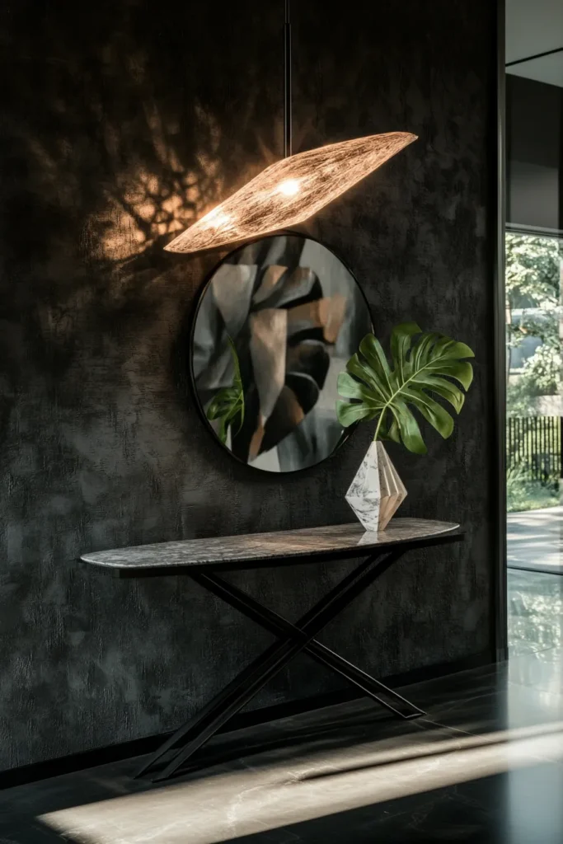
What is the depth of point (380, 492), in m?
3.73
